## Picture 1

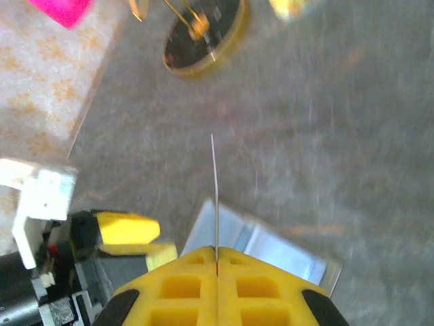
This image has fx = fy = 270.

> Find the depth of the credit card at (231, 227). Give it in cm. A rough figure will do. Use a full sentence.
The credit card at (231, 227) has a depth from the camera of 27 centimeters.
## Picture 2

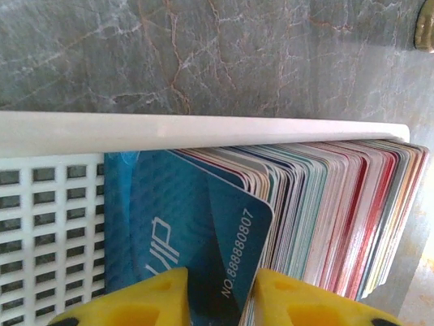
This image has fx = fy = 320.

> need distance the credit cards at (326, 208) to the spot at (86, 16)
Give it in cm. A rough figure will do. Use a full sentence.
The estimated distance from the spot at (86, 16) to the credit cards at (326, 208) is 9 centimeters.
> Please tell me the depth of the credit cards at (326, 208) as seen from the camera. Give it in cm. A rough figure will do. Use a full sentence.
In camera coordinates, the credit cards at (326, 208) have a depth of 10 centimeters.
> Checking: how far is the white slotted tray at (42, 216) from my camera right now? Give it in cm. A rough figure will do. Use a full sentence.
Measured from the camera, the white slotted tray at (42, 216) is 10 centimeters away.
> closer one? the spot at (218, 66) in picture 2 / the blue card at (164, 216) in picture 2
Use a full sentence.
From the camera's viewpoint, the closer of the spot at (218, 66) in picture 2 and the blue card at (164, 216) in picture 2 is the blue card at (164, 216) in picture 2.
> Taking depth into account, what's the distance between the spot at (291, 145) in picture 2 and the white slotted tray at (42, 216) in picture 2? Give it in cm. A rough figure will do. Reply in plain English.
Straight-line distance, the spot at (291, 145) in picture 2 to the white slotted tray at (42, 216) in picture 2: 8 centimeters.
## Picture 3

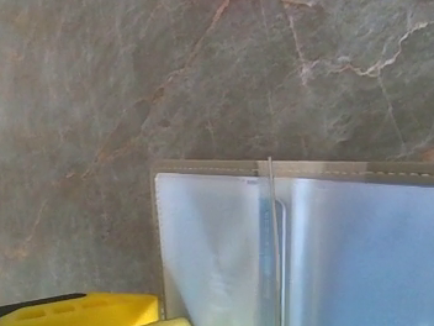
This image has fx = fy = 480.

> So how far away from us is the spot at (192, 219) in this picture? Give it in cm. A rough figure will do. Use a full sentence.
Measured from the camera, the spot at (192, 219) is 18 centimeters away.
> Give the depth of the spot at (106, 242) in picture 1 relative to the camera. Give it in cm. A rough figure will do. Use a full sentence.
Relative to the camera, the spot at (106, 242) in picture 1 sits at a depth of 26 centimeters.
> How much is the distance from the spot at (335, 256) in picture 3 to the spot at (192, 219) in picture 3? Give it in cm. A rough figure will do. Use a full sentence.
Measured point to point, the spot at (335, 256) in picture 3 and the spot at (192, 219) in picture 3 are 7 centimeters apart.
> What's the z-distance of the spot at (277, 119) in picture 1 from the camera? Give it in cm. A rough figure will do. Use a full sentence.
From the lens, the spot at (277, 119) in picture 1 is about 29 centimeters away.
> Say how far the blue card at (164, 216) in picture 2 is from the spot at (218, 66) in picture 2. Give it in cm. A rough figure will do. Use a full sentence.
The direct distance between the blue card at (164, 216) in picture 2 and the spot at (218, 66) in picture 2 works out to 7 centimeters.
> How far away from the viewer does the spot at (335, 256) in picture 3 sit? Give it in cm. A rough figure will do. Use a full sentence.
The image puts the spot at (335, 256) in picture 3 at a depth of 13 centimeters.
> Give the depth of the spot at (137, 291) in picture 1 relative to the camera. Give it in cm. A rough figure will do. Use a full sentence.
The distance from the camera to the spot at (137, 291) in picture 1 is 6 centimeters.
